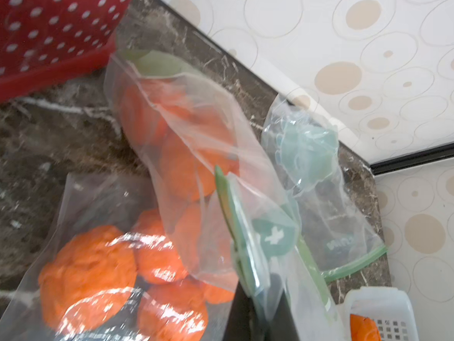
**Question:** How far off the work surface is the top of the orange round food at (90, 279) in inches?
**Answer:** 2.4

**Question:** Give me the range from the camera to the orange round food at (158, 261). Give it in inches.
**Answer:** 9.1

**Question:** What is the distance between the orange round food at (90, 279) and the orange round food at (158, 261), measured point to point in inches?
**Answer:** 2.1

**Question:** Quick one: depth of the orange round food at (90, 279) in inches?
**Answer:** 7.7

